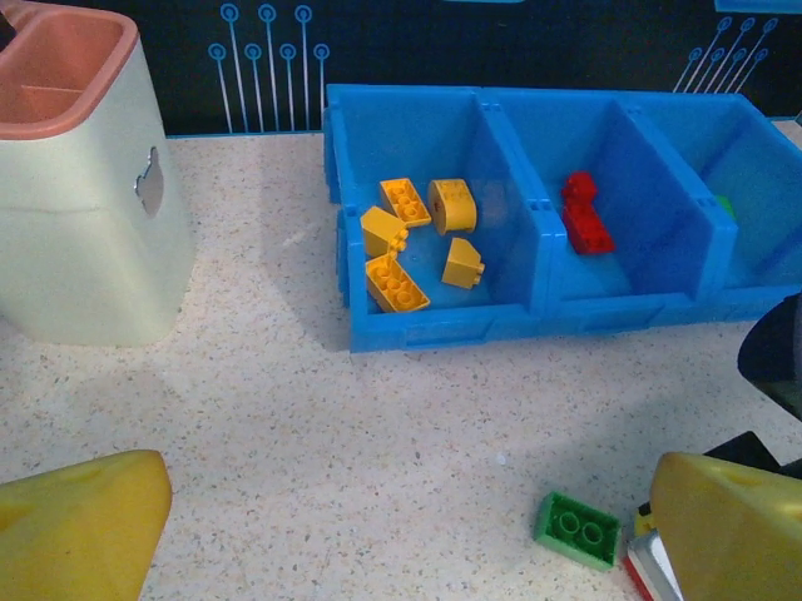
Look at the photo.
the green brick at [578, 531] width (real):
3.5 cm
the green brick at [578, 531] end-to-end length:
5.4 cm
the green brick at [578, 531] or the blue tray nearer camera:
the green brick
